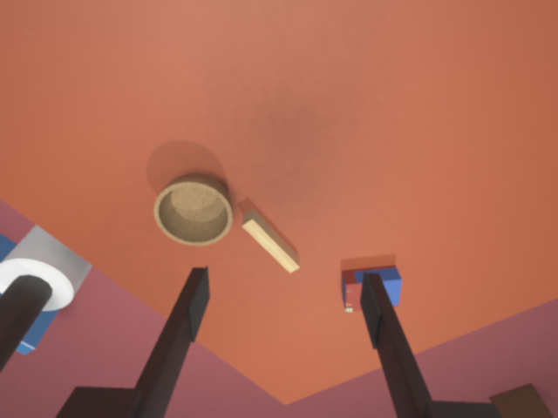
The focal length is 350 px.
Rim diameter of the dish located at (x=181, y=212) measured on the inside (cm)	7.1
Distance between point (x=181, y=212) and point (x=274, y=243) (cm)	11.0
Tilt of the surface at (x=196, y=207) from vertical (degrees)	90
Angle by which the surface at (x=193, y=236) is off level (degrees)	83
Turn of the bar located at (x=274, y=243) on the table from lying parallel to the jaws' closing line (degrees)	53
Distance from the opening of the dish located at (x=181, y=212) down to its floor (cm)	3.0
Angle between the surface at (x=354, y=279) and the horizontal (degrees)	88
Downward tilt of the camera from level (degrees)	56
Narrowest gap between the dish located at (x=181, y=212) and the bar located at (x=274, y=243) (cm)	1.4
